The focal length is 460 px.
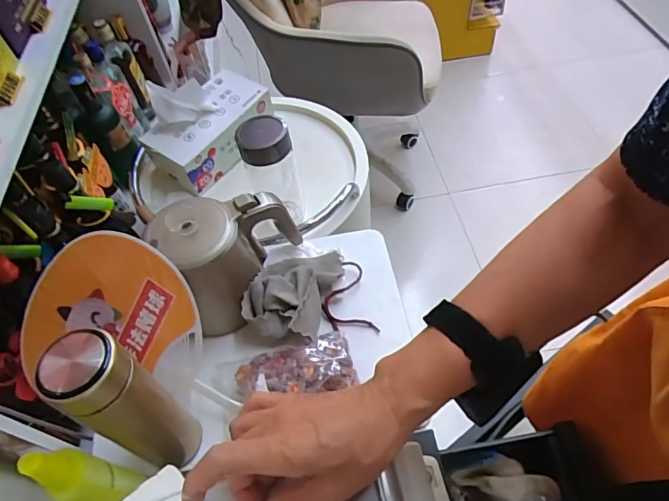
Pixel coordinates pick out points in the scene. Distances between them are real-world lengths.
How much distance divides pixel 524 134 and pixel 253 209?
1.465 meters

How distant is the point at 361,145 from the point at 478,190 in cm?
80.6

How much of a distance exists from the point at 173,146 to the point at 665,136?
0.725 meters

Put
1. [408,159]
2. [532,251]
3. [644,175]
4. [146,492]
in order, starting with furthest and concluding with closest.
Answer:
[408,159], [146,492], [532,251], [644,175]

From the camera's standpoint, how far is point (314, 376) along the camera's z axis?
518mm

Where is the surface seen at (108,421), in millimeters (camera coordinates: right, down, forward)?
(-193, 146, 392)

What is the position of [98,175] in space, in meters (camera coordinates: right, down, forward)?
(-0.429, -0.137, 0.833)

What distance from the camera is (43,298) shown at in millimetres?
518

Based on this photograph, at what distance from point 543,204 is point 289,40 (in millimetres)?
978

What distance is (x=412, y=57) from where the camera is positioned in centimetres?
106.0

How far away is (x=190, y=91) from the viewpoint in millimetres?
803

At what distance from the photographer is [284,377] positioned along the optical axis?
51.7 cm

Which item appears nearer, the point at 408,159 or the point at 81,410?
the point at 81,410

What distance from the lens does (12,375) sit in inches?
23.77

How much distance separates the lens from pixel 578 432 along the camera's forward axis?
1.724 feet

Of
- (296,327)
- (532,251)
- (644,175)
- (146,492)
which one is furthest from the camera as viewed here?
(296,327)

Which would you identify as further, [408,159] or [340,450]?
[408,159]

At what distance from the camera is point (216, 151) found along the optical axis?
825 mm

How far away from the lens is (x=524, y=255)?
0.308m

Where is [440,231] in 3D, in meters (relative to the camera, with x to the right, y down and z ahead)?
(0.351, -0.064, 1.515)

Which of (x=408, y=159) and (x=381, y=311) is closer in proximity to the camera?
(x=381, y=311)

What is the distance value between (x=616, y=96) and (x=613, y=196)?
177.2 centimetres

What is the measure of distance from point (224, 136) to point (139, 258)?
0.379 meters
